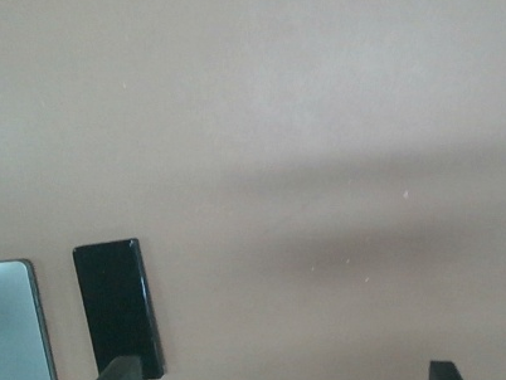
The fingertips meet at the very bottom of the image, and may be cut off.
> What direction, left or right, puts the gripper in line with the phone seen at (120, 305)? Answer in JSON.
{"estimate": "left"}
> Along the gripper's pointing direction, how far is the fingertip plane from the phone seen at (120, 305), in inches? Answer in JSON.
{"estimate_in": 14}
